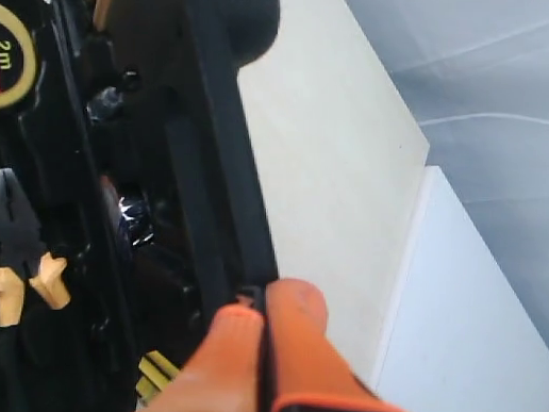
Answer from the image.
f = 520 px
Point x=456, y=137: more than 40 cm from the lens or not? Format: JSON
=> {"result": true}
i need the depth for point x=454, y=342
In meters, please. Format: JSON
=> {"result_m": 0.684}
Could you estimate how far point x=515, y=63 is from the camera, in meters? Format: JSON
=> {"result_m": 0.619}
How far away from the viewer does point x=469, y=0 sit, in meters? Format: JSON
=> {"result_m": 0.585}
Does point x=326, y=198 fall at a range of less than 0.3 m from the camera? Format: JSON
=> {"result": false}
